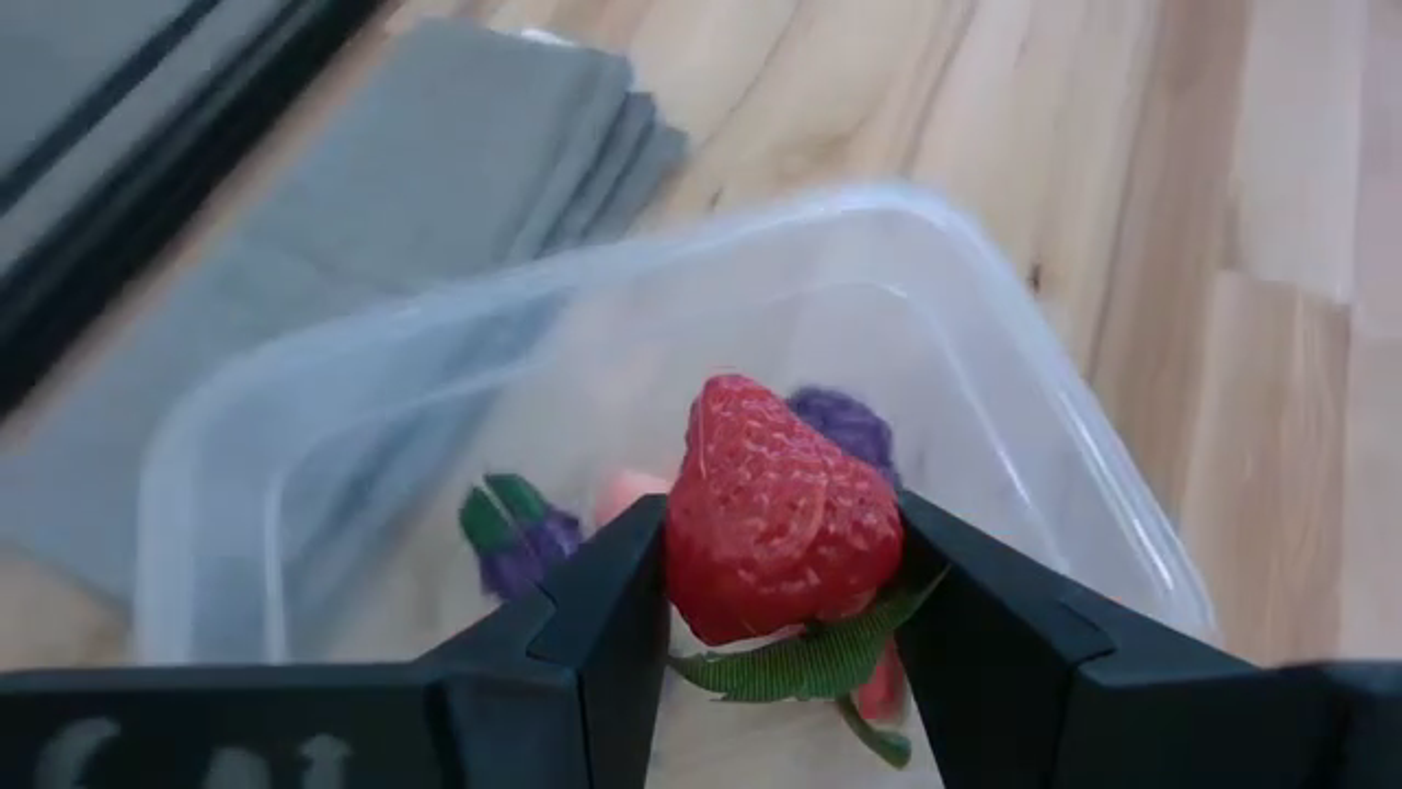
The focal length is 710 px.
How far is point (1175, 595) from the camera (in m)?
0.12
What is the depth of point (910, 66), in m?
0.30
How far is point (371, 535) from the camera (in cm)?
20.2
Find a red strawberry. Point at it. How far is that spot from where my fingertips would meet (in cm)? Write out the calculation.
Where the fingertips would meet: pixel (773, 526), depth ≈ 11.0 cm
Red strawberry: pixel (785, 533), depth ≈ 8.7 cm
Forward = object depth - fingertip depth = 8.7 - 11.0 = -2.3 cm
Right of the fingertips ≈ -0.1 cm
Down from the fingertips ≈ -0.3 cm
Distance = sqrt(forward^2 + right^2 + down^2) = sqrt((-2.3)^2 + (-0.1)^2 + (-0.3)^2) = 2.3 cm
